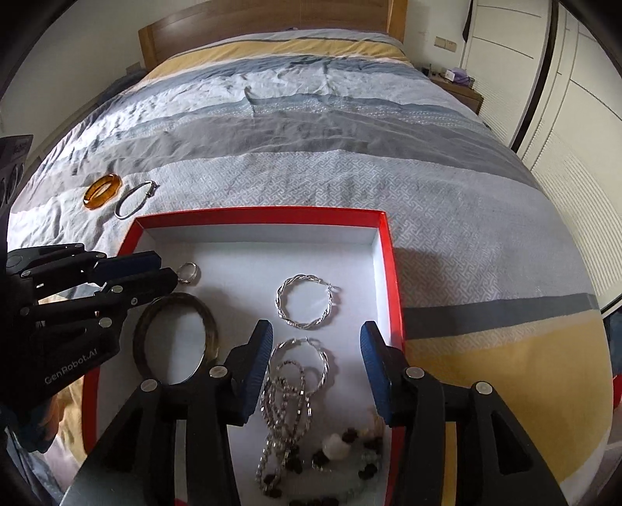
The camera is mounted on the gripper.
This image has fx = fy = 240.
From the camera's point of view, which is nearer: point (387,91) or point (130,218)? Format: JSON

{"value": "point (130,218)"}

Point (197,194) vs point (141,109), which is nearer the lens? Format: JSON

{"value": "point (197,194)"}

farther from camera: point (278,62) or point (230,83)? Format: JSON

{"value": "point (278,62)"}

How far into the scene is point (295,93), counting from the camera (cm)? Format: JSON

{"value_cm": 39.7}

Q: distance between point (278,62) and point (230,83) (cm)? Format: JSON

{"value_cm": 28.6}

